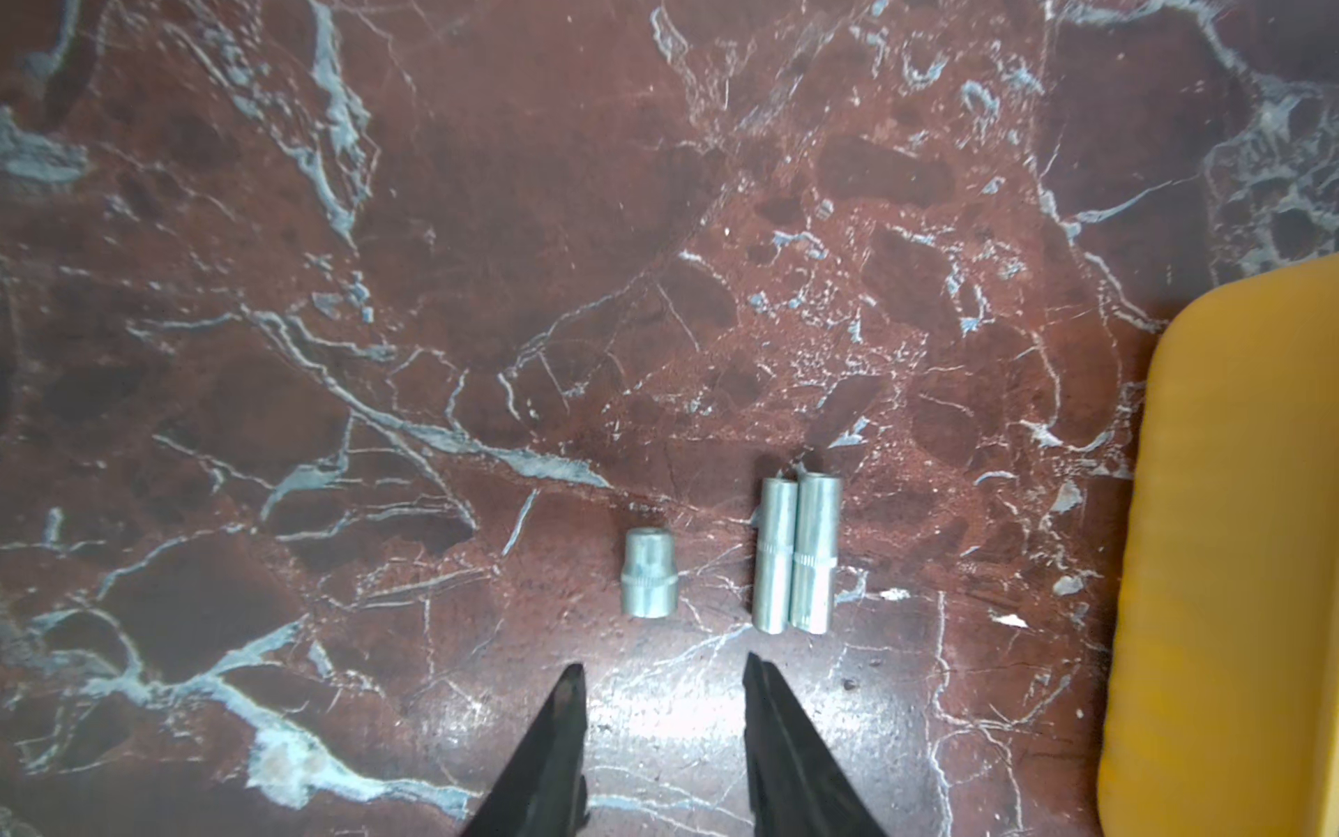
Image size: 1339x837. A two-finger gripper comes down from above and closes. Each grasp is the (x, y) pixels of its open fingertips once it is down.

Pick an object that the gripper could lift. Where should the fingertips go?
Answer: [[723, 547], [853, 548]]

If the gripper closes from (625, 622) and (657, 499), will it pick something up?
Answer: Yes

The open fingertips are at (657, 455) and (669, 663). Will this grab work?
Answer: Yes

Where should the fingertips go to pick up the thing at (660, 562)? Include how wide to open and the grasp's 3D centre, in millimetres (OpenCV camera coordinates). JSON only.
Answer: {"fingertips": [[586, 565], [703, 558]], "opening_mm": 38, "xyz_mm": [-7, 44, 153]}

